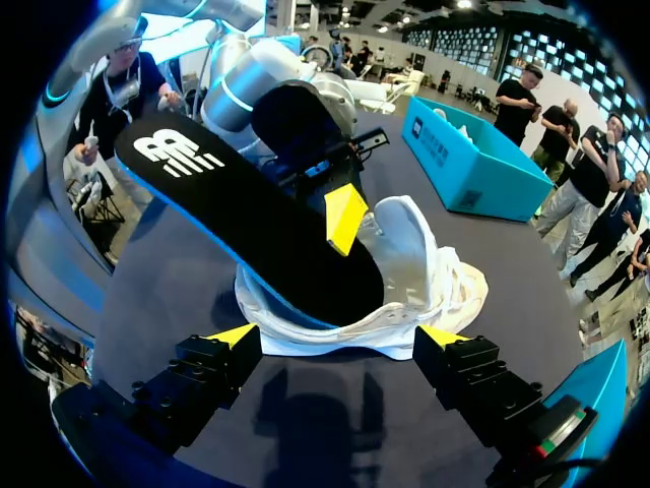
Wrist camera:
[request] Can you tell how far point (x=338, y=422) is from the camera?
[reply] Point (x=338, y=422) sits about 0.169 m away.
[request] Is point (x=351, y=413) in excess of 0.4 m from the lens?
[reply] no
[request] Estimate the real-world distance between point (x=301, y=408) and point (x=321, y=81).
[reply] Looks like 0.407 m.
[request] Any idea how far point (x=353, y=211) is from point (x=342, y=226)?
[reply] That's roughly 0.014 m.
